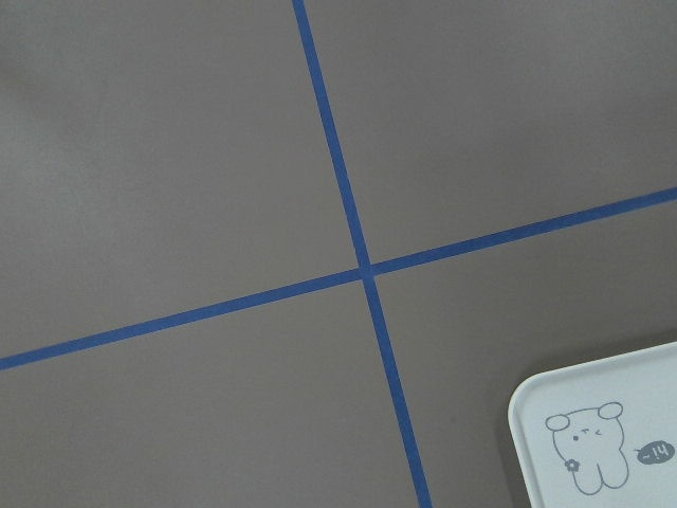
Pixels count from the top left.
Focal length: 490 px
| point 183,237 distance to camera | 17.0 inches |
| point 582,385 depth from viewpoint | 15.2 inches |
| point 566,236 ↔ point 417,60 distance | 7.7 inches |
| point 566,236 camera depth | 15.9 inches |
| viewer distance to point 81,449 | 16.5 inches |
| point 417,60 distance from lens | 17.0 inches |
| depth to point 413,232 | 16.3 inches |
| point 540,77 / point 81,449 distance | 19.8 inches |
